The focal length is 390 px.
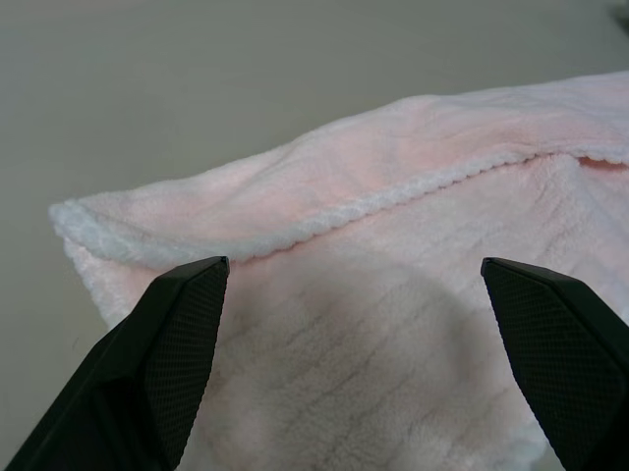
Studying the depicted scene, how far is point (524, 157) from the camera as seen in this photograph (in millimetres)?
195

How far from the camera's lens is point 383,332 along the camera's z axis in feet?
0.443

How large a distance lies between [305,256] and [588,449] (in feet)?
0.349

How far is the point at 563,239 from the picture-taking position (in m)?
0.171

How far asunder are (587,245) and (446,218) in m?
0.063

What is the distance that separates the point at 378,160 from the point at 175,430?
0.490 ft

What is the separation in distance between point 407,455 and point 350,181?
11.2 cm

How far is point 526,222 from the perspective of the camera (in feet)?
0.581

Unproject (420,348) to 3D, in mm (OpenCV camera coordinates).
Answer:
(37, 39, 134)

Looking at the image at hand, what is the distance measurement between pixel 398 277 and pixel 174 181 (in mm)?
101

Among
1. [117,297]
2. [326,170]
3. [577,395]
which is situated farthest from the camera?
[326,170]

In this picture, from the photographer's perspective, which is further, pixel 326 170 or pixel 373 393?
pixel 326 170

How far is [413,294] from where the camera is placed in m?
0.146

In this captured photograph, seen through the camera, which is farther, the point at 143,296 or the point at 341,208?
the point at 341,208

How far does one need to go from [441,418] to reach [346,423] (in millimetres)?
32

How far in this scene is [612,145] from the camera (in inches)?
8.11

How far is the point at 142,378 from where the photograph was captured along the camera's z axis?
60 millimetres

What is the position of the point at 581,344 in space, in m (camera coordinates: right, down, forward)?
(0.046, 0.019, 0.066)

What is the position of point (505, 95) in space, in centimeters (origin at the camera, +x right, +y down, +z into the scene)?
(11.8, -8.8, 23.7)

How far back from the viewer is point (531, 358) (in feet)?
0.270

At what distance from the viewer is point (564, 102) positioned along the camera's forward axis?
0.771 feet

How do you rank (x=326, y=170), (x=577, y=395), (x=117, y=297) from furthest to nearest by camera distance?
(x=326, y=170), (x=117, y=297), (x=577, y=395)

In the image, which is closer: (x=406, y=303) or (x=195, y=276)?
(x=195, y=276)
